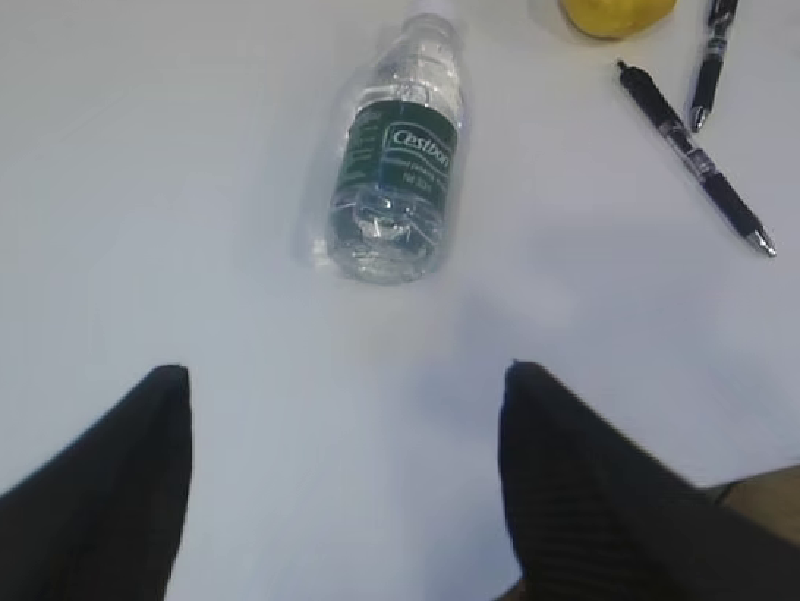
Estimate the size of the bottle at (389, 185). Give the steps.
Physical size ≈ 16.6 cm
Opposite edges: (369, 282), (427, 13)
Size in pixels = √((427 − 369)² + (282 − 13)²) = 275 px
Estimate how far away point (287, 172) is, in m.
0.434
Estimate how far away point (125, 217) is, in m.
0.423
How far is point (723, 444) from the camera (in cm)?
35.6
